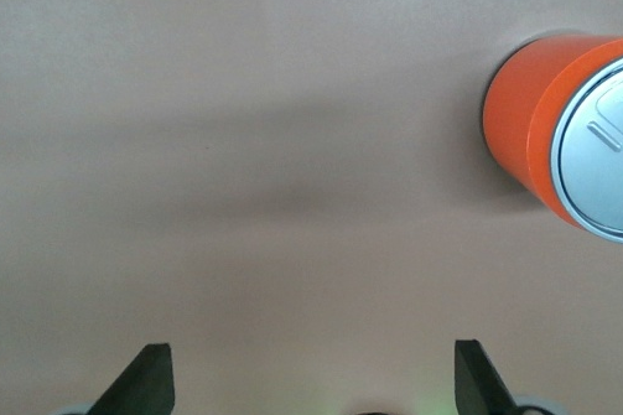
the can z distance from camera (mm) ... 384
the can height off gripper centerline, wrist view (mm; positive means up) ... 71
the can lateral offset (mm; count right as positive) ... 232
